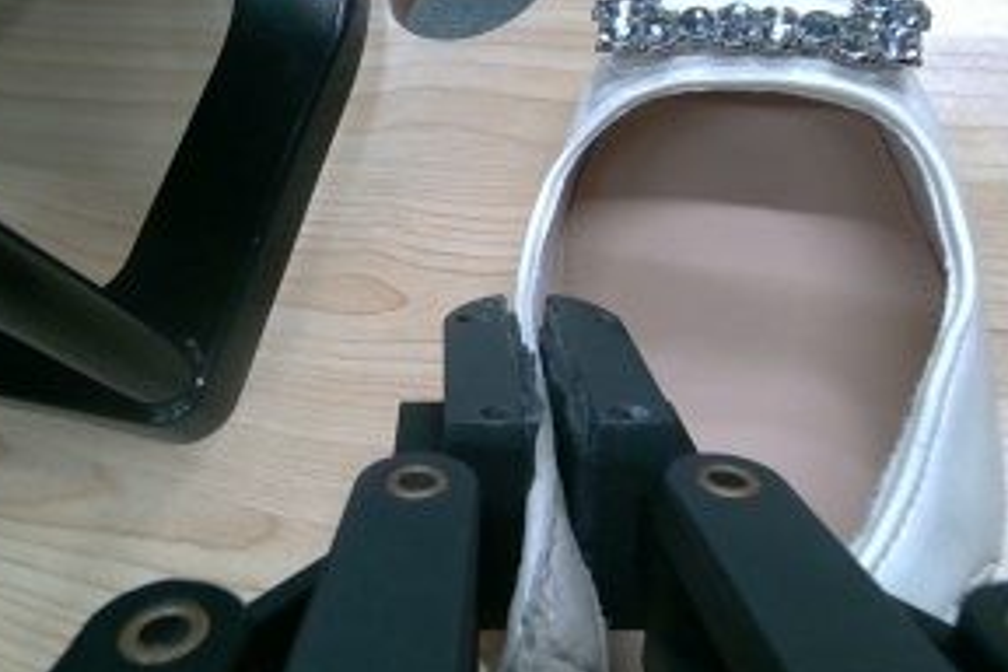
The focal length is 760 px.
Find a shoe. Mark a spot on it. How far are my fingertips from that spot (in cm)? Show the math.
Where the fingertips would meet: pixel (523, 379), depth ≈ 11.2 cm
Shoe: pixel (750, 222), depth ≈ 16.2 cm
Ahead = object depth − fingertip depth = 16.2 − 11.2 = 5.0 cm
Right of the fingertips ≈ 5.3 cm
Down from the fingertips ≈ -3.0 cm
Total distance = √(ahead² + right² + down²) = √(5.0² + 5.3² + (-3.0)²) = 7.9 cm
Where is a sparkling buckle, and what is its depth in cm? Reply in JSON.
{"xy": [869, 36], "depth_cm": 11.8}
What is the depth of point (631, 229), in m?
0.17
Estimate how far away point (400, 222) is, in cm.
19.3
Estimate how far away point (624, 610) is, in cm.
8.3
